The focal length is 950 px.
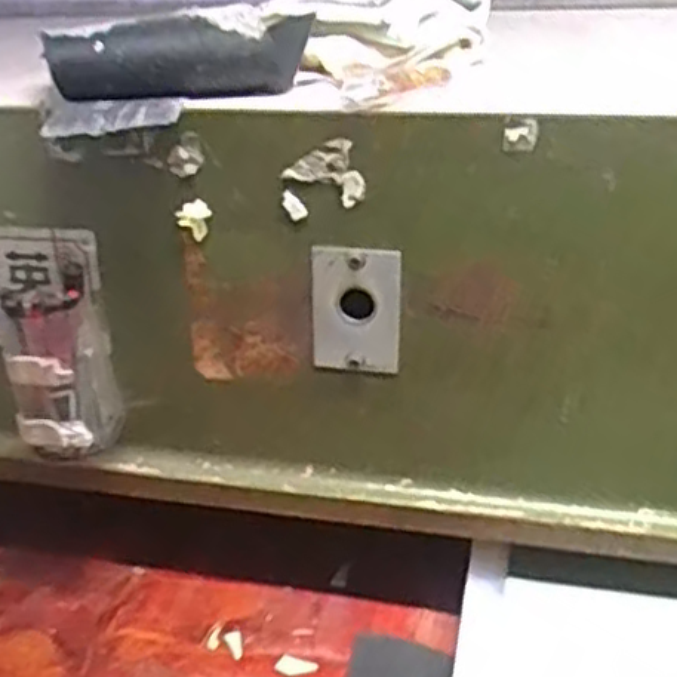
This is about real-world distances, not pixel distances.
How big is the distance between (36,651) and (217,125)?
409 mm

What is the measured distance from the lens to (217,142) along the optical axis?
0.632m

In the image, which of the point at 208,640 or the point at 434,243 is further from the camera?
the point at 208,640

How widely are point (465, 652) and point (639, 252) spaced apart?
0.285 meters

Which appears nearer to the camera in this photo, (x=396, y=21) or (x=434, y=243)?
(x=434, y=243)

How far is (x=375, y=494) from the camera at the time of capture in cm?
70.8

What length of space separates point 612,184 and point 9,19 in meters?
0.583

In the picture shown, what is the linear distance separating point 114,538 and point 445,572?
29.8 centimetres

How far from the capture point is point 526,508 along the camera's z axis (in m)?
0.679

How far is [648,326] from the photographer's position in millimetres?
625

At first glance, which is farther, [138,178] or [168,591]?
[168,591]

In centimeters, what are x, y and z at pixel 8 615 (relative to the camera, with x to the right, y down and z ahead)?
(-26.1, 21.9, 73.8)

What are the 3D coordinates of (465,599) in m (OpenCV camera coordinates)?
(0.091, 0.187, 0.685)

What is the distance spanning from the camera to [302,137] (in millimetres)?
612

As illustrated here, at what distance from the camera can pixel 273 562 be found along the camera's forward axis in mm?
778

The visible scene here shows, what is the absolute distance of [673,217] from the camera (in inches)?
23.18

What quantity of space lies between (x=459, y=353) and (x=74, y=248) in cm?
28.5

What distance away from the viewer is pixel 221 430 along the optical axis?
28.64 inches

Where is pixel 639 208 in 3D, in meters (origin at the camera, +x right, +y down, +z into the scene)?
(0.184, -0.080, 0.593)

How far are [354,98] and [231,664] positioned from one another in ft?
1.338

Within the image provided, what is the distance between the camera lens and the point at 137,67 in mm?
653
